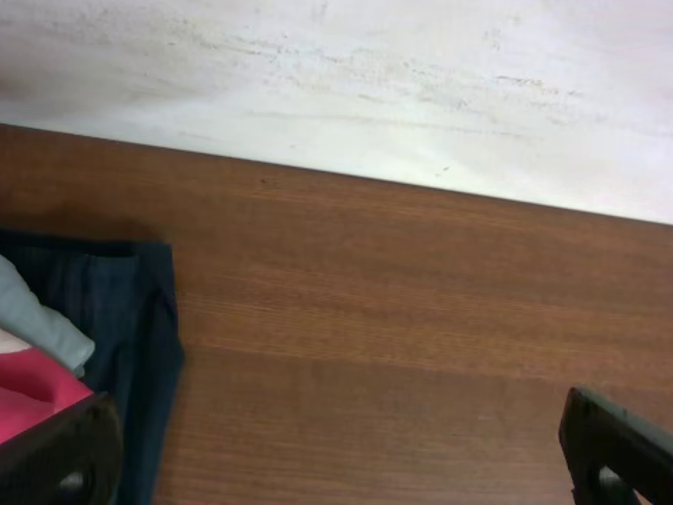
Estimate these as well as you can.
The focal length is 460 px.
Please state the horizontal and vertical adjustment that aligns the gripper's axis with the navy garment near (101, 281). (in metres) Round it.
left: 0.15 metres; down: 0.07 metres

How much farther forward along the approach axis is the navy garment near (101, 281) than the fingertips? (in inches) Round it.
about 7 inches

